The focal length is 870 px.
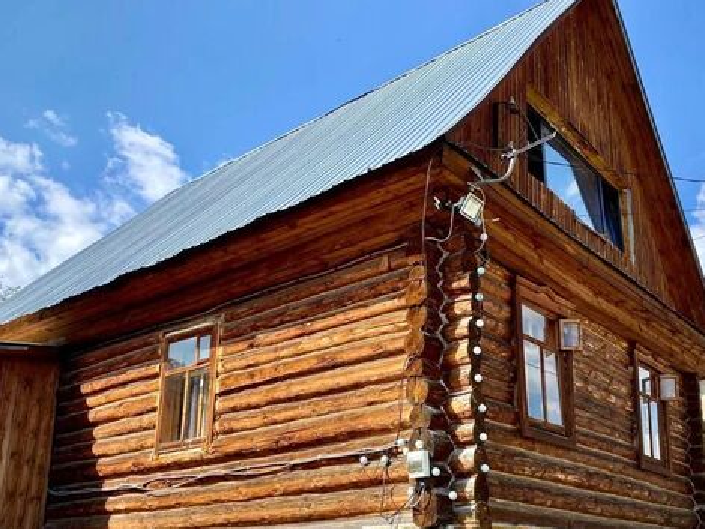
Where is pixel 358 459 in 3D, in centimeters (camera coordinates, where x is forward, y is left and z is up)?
(842, -6, -189)

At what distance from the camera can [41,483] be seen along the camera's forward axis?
40.7ft

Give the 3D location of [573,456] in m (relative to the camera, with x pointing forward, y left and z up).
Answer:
(9.62, -2.48, -2.15)

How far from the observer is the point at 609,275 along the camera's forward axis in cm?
1072

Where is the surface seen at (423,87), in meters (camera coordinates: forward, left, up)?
(12.16, -0.99, 2.49)

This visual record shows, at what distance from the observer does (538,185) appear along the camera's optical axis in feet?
33.9

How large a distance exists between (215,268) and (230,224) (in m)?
0.59

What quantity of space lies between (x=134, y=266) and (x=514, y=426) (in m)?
5.67

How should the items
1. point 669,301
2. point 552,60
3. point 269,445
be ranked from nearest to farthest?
point 269,445 → point 552,60 → point 669,301

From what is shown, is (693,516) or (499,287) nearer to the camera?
(499,287)

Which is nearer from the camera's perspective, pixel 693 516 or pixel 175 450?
pixel 175 450

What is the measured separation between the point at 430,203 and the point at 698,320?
25.6ft

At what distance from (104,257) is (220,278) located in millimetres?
5063

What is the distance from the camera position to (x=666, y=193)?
13557 millimetres

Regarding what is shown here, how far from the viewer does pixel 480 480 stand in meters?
7.63

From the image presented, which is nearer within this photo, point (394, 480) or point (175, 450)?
point (394, 480)

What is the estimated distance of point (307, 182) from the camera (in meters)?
10.1

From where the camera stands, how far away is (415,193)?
27.9 feet

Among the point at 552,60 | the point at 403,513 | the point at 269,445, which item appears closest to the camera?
the point at 403,513

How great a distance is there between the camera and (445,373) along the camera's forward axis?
8131mm

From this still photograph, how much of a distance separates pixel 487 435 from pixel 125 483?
5217 mm

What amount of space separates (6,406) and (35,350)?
0.87 meters

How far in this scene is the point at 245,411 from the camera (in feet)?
32.1
